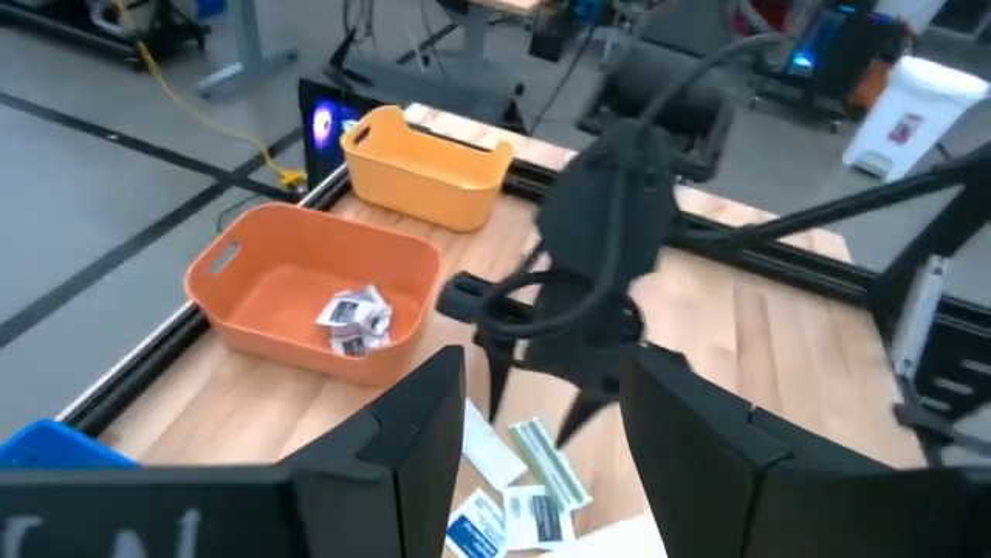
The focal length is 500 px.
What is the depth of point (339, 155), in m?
1.391
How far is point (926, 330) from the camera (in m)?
0.601
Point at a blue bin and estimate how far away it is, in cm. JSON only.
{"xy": [47, 447], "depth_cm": 33.8}
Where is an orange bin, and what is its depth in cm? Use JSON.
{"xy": [294, 254], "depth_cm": 53.2}
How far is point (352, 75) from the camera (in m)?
1.287
